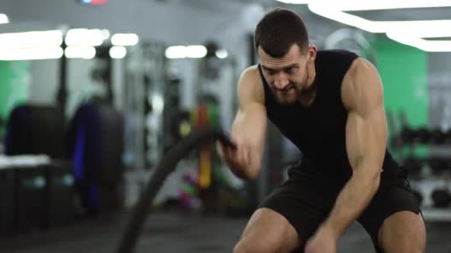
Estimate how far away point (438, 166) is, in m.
7.84
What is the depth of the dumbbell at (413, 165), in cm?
782.0
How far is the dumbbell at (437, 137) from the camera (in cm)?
787.5
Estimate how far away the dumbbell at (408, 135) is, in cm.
793.0
